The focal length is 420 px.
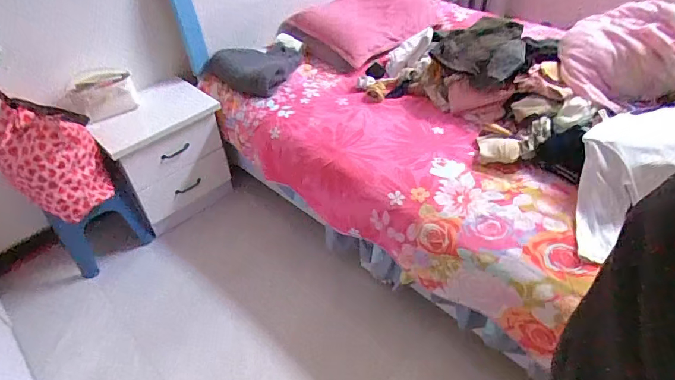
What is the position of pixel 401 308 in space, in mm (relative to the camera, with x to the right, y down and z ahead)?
(206, 384, 1402)

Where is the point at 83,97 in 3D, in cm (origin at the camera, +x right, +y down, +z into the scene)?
(-88.2, -31.9, 143.0)

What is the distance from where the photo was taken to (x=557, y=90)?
1.33 metres

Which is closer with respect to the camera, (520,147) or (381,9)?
(520,147)

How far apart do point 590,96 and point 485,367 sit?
0.85 m

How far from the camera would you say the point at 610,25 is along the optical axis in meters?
1.34

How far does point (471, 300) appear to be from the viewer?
3.840 ft

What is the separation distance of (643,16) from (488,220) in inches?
31.35

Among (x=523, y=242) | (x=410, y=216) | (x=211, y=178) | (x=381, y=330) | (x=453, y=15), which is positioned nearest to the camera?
(x=523, y=242)

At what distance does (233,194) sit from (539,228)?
48.52 inches

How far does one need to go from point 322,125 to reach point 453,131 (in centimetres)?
45.2

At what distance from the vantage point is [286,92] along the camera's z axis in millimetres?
1653

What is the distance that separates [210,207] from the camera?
1.83 meters

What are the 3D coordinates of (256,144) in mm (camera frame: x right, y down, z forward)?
(-315, -177, 1622)

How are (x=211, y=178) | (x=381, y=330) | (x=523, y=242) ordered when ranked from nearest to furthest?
(x=523, y=242)
(x=381, y=330)
(x=211, y=178)

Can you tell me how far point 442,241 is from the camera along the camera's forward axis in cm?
117.5

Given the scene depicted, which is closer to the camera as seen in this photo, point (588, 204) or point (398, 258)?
point (588, 204)

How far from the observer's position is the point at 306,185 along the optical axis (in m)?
1.47

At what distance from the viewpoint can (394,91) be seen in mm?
1644

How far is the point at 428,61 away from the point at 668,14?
0.70 meters

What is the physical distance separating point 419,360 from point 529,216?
0.54 metres

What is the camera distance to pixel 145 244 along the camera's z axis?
1.71m
